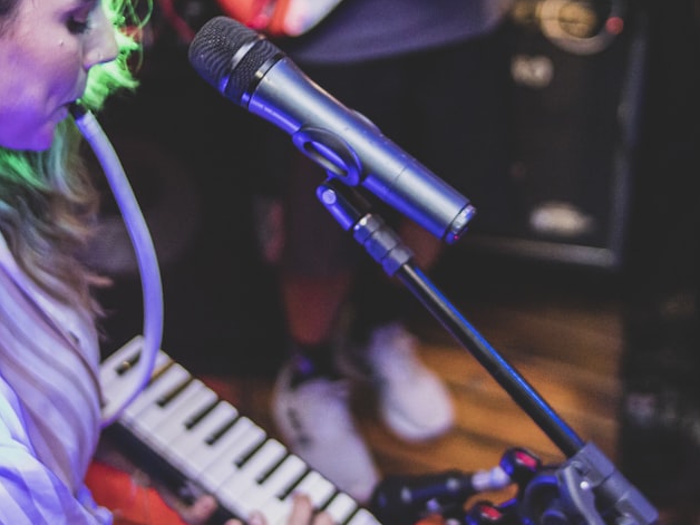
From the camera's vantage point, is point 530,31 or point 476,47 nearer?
point 476,47

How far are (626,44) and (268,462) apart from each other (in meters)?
1.85

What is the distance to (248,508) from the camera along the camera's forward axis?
57.7 inches

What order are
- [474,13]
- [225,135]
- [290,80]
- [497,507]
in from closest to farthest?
[290,80] → [497,507] → [474,13] → [225,135]

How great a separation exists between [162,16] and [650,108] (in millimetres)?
1435

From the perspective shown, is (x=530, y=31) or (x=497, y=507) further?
(x=530, y=31)

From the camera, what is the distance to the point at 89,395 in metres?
1.47

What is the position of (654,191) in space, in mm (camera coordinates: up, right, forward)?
(215, 918, 2881)

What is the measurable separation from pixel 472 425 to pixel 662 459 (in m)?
0.51

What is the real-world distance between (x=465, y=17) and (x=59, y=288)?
1.15 metres

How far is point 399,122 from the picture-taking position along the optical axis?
235 cm

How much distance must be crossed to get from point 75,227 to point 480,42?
1.14 meters

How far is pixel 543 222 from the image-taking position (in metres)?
2.93

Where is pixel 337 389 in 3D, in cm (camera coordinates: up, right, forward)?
(-34, -3, 262)

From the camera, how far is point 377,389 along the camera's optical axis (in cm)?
276

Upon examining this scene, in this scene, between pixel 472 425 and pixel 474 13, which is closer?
pixel 474 13

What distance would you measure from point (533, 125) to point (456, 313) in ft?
6.31

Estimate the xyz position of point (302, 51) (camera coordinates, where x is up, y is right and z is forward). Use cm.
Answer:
(46, -10, 210)

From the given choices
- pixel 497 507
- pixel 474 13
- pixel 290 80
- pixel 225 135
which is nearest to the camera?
pixel 290 80

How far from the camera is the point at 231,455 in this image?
1535mm

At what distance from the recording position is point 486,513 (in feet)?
4.10

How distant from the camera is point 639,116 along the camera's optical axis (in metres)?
2.82

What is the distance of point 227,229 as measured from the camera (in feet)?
9.20
